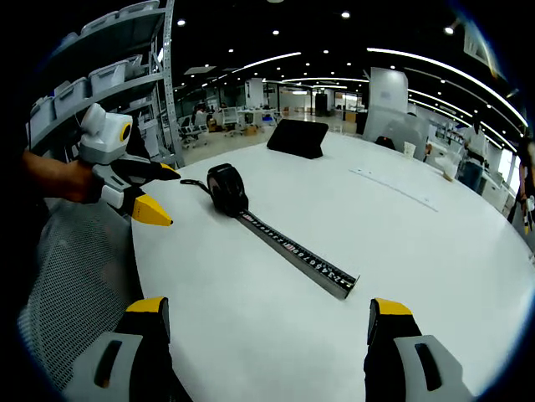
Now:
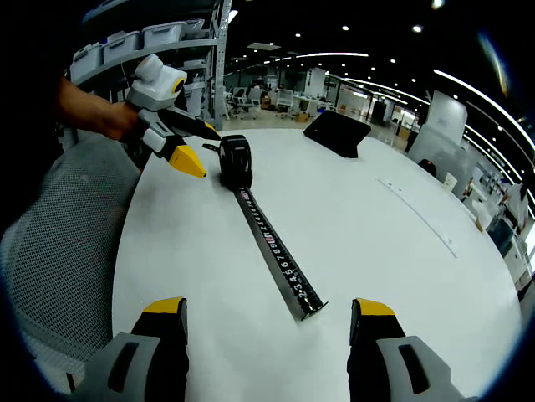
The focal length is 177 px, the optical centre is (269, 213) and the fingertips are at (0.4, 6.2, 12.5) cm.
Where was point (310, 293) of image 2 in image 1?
[342, 275]
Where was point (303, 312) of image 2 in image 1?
[346, 291]
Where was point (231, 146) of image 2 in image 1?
[223, 176]
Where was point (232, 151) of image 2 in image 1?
[225, 180]
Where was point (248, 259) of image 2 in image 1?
[277, 270]
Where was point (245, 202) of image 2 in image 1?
[251, 223]
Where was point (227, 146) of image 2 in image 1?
[219, 177]
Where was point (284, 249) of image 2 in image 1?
[306, 251]
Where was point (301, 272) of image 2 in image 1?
[328, 263]
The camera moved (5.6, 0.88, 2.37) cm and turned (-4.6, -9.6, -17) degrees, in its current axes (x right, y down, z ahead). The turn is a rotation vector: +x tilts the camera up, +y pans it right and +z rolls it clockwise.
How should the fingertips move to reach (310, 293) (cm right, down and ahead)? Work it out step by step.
Match in image 1: (342, 275)
Lens distortion: too large to triangulate
Depth ~ 16.2 cm
Right of the camera ~ 4.0 cm
Down from the camera ~ 8.1 cm
From the fingertips = (right, down, depth) - fingertips = (4.0, 8.1, 16.2) - (0.4, 6.2, 12.5) = (3.6, 1.9, 3.7) cm
Between the fingers? no
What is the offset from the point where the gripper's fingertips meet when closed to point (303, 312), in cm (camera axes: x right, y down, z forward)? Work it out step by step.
Match in image 1: (346, 291)
Lens distortion: too large to triangulate
Depth ~ 14.6 cm
Right of the camera ~ 3.2 cm
Down from the camera ~ 9.4 cm
From the fingertips = (right, down, depth) - fingertips = (3.2, 9.4, 14.6) - (0.4, 6.2, 12.5) = (2.8, 3.2, 2.1) cm
Between the fingers? no
